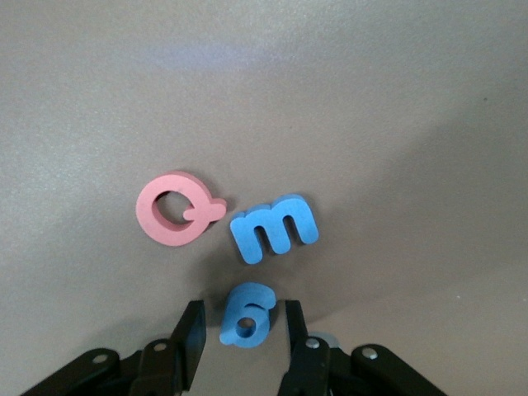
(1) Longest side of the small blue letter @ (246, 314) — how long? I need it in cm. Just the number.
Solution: 3.4
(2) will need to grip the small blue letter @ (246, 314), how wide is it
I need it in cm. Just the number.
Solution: 2.2
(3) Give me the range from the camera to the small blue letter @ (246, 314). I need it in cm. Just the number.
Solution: 15.6
